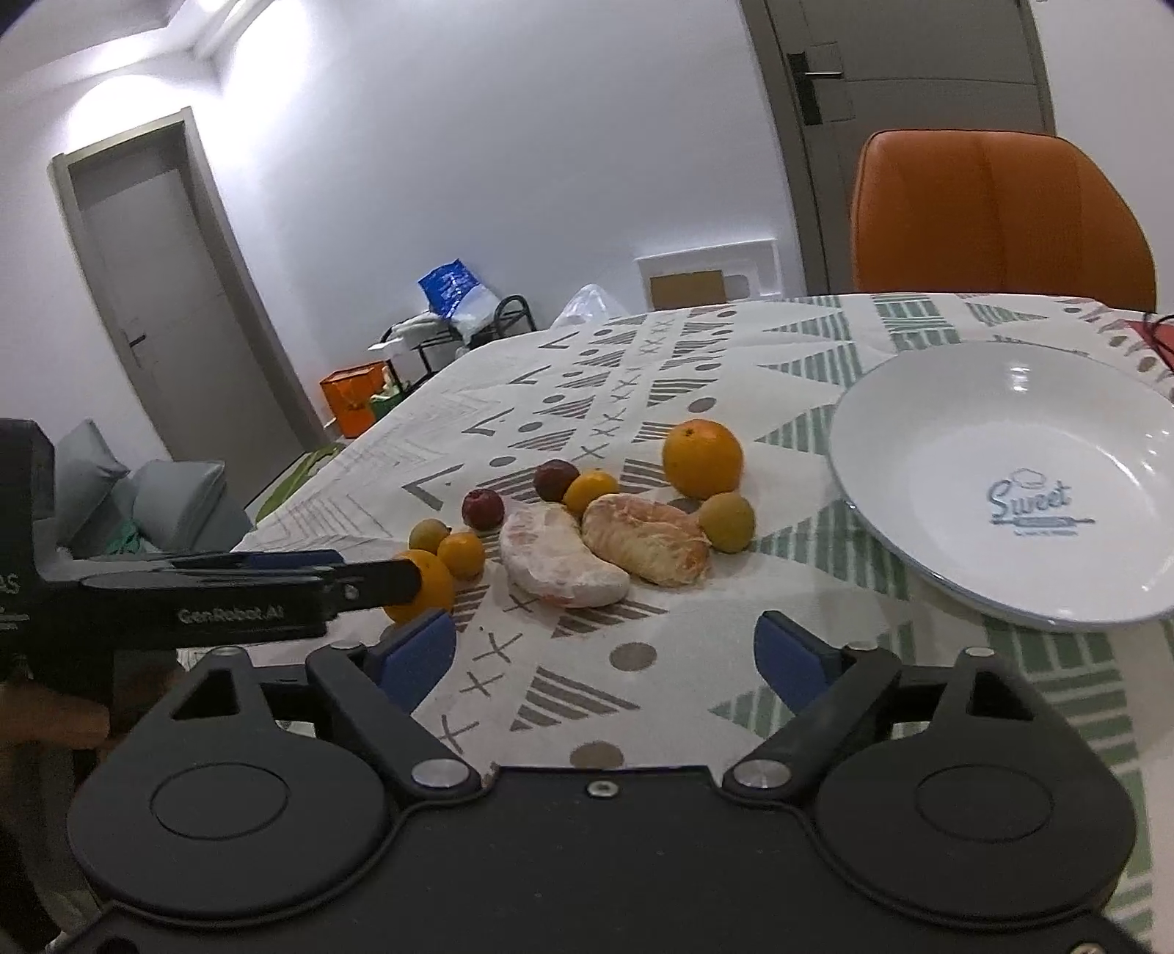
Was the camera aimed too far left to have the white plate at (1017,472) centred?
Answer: yes
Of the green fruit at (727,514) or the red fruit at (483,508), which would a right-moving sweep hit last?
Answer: the green fruit
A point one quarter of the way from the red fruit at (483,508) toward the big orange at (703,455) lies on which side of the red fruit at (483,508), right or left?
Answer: right
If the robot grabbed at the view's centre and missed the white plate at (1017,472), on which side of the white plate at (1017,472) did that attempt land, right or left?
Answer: left
